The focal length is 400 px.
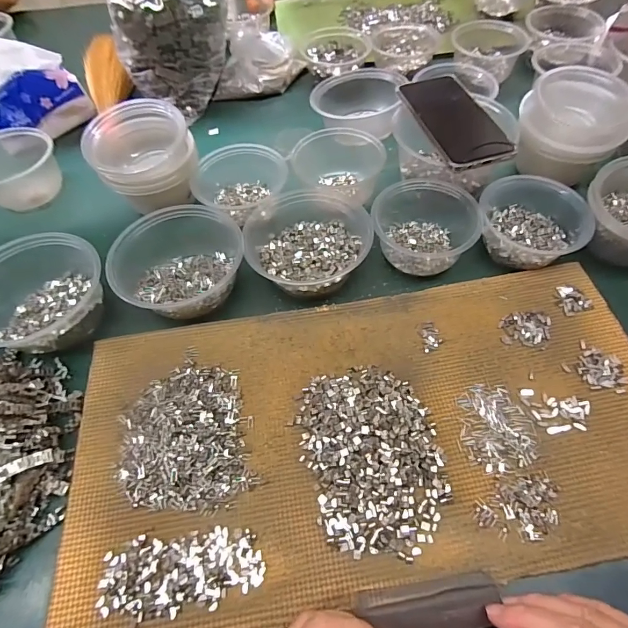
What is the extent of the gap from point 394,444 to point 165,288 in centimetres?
27.7

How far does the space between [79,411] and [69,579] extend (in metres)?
0.14

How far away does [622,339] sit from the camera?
0.38m

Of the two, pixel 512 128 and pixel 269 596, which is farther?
pixel 512 128

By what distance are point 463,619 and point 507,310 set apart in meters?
0.27

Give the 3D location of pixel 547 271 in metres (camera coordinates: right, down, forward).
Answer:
(0.259, -0.048, 0.438)

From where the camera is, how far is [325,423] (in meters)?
0.35

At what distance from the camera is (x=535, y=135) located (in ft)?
1.57

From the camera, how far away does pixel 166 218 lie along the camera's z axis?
43.3cm

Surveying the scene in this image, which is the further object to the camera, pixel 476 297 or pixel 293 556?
pixel 476 297

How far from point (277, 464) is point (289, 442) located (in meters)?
0.02

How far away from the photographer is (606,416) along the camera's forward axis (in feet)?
1.14

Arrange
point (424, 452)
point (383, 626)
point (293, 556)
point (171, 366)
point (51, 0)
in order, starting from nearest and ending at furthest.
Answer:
1. point (383, 626)
2. point (293, 556)
3. point (424, 452)
4. point (171, 366)
5. point (51, 0)

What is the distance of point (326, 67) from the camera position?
2.036 feet

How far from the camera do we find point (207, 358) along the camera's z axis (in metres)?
0.40

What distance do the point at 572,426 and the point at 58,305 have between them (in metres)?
0.52

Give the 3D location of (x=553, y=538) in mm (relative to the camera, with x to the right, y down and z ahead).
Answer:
(182, 170, 301)

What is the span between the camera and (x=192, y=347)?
0.41m

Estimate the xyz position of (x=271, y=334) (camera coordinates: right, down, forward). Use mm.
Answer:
(-43, 22, 418)

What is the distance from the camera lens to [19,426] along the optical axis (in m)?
0.36

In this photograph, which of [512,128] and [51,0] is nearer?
[512,128]

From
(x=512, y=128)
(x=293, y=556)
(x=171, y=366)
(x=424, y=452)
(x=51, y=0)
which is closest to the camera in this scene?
(x=293, y=556)

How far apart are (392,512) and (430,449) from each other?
0.198 ft
